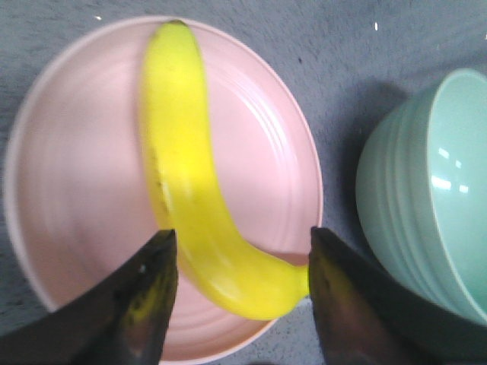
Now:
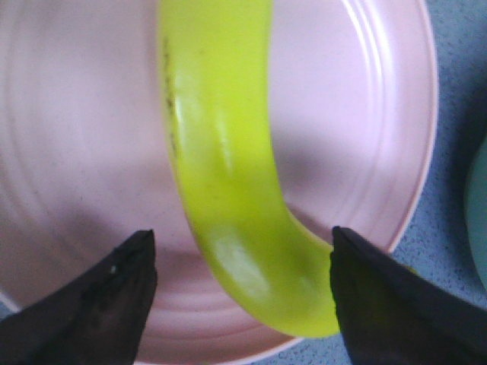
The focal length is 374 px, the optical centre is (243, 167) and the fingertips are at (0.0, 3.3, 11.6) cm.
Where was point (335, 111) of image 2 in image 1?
[257, 171]
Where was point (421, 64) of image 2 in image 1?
[302, 133]
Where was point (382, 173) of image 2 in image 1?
[295, 206]
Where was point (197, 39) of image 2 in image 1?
[171, 146]
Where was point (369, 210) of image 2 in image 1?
[293, 232]
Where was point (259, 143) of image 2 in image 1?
[216, 198]
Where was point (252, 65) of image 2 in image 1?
[204, 154]
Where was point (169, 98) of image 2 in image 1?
[158, 181]
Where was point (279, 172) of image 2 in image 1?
[232, 216]
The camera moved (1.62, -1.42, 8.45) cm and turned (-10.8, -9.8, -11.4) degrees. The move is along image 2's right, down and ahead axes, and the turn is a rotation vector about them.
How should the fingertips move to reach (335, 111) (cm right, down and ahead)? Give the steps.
In image 1: (257, 171)
Lens distortion: small
Without the rotation = (257, 171) rotated by (10.8, 9.8, 11.4) degrees = (329, 109)
Disparity in x = 329 - 335 = -6 px, too small to triangulate
Depth by eye ≈ 17.8 cm
Right of the camera = (x - centre x) · depth / focal length = (335 - 243) · 17.8 / 374 = 4.4 cm
Down from the camera = (y - centre y) · depth / focal length = (111 - 167) · 17.8 / 374 = -2.7 cm
From the fingertips = (right, down, depth) - fingertips = (4.4, -2.7, 17.8) - (0.0, 3.3, 11.6) = (4.4, -6.0, 6.2) cm
Between the fingers? no
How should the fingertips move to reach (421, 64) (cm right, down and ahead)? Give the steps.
In image 1: (302, 133)
Lens distortion: small
Without the rotation = (302, 133) rotated by (10.8, 9.8, 11.4) degrees = (387, 77)
Disparity in x = 387 - 421 = -34 px
Pixels from centre = 387 - 243 = 144 px
Depth = (focal length · move right - pixels from centre · move ahead) / disparity = (374 · 1.62 - 144 · 8.45) / (-34) = (605.88 - 1216.8) / (-34) = -610.92 / (-34) = 18.0 cm
Right of the camera = (x - centre x) · depth / focal length = (421 - 243) · 18.0 / 374 = 8.6 cm
Down from the camera = (y - centre y) · depth / focal length = (64 - 167) · 18.0 / 374 = -5.0 cm
From the fingertips = (right, down, depth) - fingertips = (8.6, -5.0, 18.0) - (0.0, 3.3, 11.6) = (8.6, -8.3, 6.4) cm
Between the fingers? no
